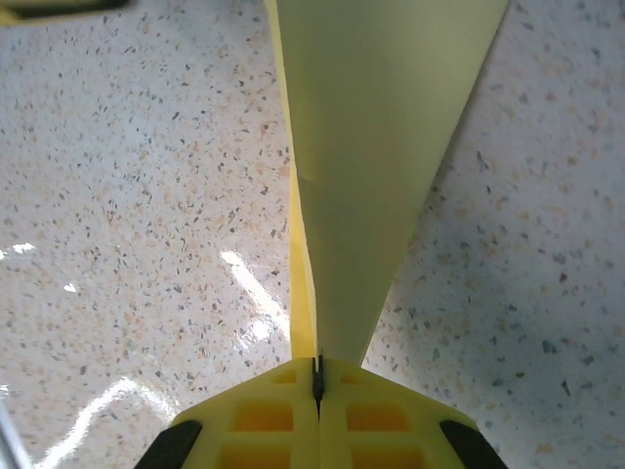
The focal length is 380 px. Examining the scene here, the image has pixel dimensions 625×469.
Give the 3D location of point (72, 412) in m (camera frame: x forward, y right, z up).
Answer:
(0.190, -0.121, -0.088)

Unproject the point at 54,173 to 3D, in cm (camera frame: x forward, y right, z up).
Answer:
(20.2, -13.9, 3.5)

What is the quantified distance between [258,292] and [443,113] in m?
0.094

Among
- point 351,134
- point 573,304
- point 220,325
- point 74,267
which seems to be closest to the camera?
point 573,304

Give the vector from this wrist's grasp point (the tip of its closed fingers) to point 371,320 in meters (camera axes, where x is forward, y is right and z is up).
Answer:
(0.028, 0.017, 0.008)

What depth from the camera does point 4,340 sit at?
0.214 metres

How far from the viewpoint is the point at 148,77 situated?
0.178 m

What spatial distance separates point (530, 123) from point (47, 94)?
0.772 feet

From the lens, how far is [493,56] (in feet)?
0.398

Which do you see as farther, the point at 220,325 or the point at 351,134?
the point at 220,325

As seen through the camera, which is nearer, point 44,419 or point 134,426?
point 134,426

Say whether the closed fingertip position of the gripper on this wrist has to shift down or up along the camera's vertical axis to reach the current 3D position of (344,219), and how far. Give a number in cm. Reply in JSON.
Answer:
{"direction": "up", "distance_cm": 4.1}

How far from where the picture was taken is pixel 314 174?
5.18 inches

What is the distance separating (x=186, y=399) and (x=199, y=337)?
0.028m

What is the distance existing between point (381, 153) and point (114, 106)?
13.8cm

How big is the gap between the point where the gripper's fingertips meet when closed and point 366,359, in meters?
0.045

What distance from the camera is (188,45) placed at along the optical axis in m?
0.170

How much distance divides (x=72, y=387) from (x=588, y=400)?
0.716 ft

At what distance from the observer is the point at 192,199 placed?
16.5 cm

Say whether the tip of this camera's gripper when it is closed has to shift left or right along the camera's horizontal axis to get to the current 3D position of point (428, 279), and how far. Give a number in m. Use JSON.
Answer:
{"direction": "right", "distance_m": 0.036}

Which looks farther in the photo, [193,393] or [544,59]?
[193,393]

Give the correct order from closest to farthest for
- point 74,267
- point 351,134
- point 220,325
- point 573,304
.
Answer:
point 573,304
point 351,134
point 220,325
point 74,267

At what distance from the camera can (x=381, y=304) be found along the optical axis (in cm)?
12.5

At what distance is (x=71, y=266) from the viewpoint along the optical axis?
0.194 meters

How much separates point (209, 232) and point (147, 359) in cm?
6.6

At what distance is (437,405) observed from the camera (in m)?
0.067

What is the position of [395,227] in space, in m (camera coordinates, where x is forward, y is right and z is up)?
(0.129, 0.028, 0.004)
